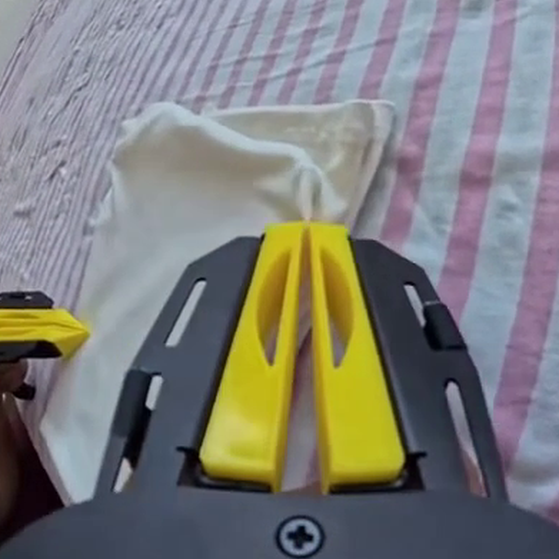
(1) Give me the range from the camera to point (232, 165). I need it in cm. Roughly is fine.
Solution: I'd estimate 26 cm.
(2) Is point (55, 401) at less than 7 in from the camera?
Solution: nope
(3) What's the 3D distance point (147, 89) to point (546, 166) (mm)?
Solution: 463 mm
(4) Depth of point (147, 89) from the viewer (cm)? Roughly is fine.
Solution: 46 cm, roughly.
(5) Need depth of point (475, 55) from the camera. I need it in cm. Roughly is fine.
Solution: The camera is 19 cm from point (475, 55).
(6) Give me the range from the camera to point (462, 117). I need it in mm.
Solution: Somewhere near 192 mm.
